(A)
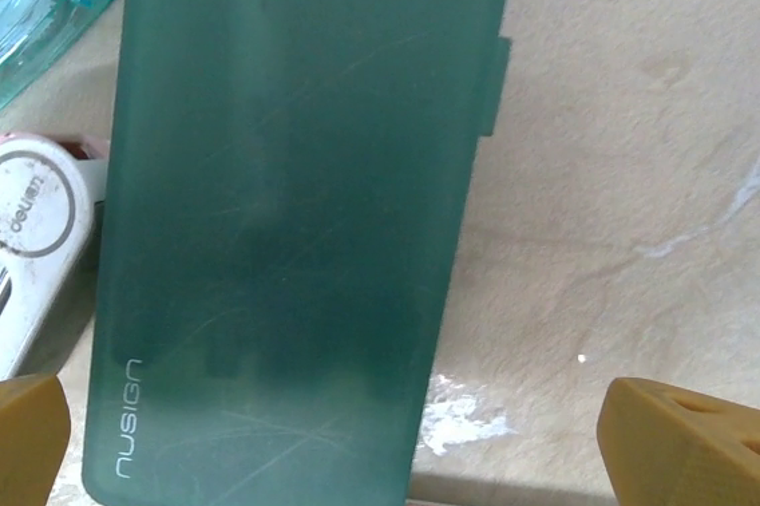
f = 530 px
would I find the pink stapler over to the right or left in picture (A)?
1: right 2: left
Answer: 2: left
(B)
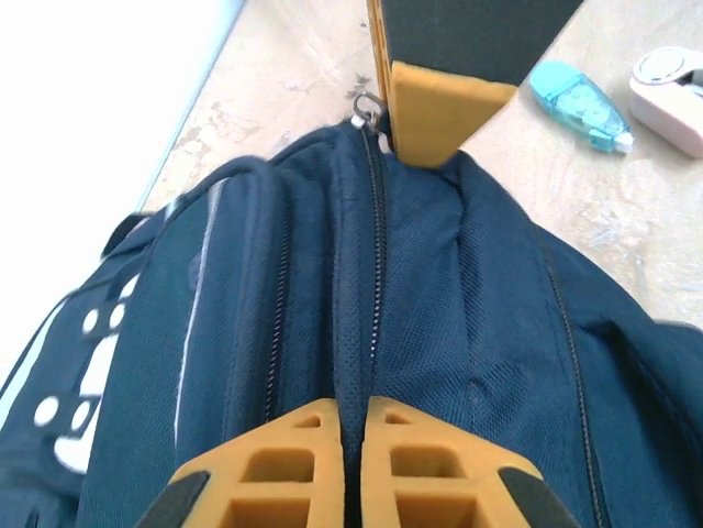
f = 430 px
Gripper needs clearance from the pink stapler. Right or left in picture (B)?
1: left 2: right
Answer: 1: left
